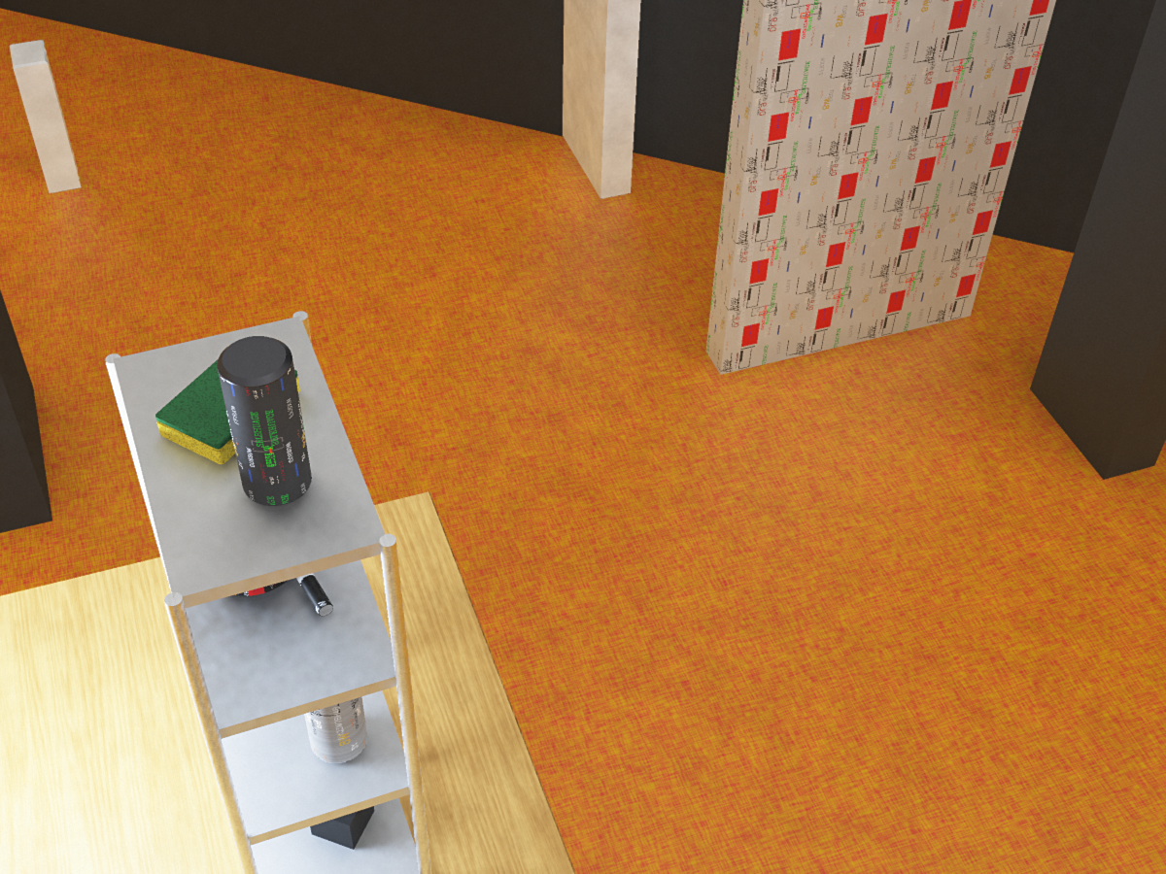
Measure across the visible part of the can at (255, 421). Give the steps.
Physical size ≈ 5.1 cm
Edge pixels: (230, 427), (300, 413)
Apparent size = √((300 − 230)² + (427 − 413)²) = 71 px
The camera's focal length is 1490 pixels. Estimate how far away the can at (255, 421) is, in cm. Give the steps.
Depth = focal length × physical size ÷ apparent size = 1490 × 5.1 ÷ 71 = 107.0 cm
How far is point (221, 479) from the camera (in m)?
1.16
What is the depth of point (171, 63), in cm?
365.7
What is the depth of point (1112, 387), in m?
2.64
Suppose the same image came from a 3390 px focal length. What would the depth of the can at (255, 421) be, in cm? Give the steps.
Depth = focal length × physical size ÷ apparent size = 3390 × 5.1 ÷ 71 = 243.5 cm
